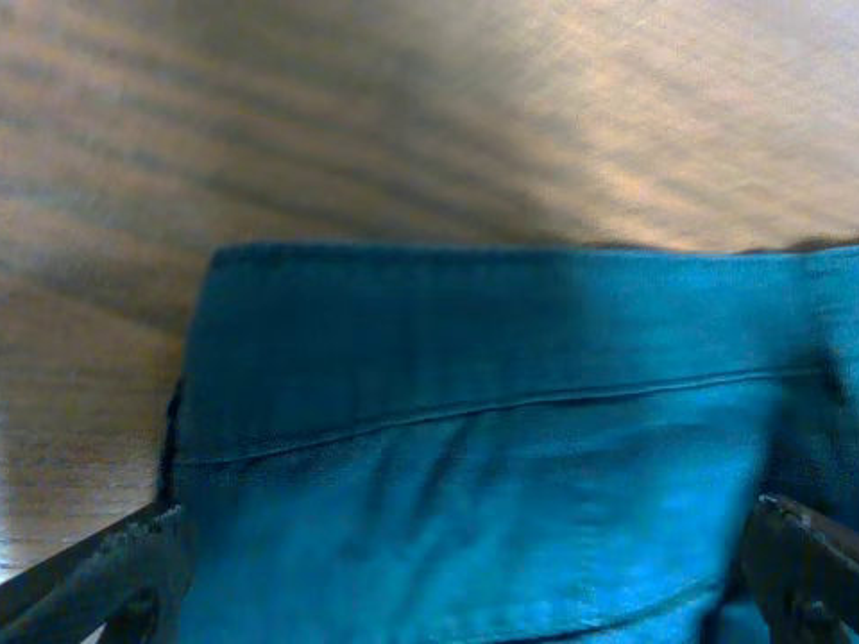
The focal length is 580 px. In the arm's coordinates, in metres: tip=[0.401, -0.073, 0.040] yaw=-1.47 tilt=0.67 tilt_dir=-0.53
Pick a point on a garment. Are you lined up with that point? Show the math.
Garment: at (489, 428)
Where the gripper would land if lowered straight down: (385, 478)
Offset right in the image ≈ 0.026 m
Offset up in the image ≈ 0.010 m
Image right, in the arm's axes = (cos(yaw), sin(yaw)) = (cos(-1.47), sin(-1.47)) = (0.101, -0.995)
Image up, in the arm's axes = (-sin(yaw), cos(yaw)) = (0.995, 0.101)
Move = offset right × image right + offset up × image up = 0.026 × (0.101, -0.995) + 0.010 × (0.995, 0.101) = (0.013, -0.025) m
Goal = tip + move = (0.401, -0.073) + (0.013, -0.025) = (0.414, -0.098) m
Distance to move = √(0.013² + (-0.025)²) = 0.028 m
Lined up (within 0.02 m)? 0.028 ≥ 0.02, so no
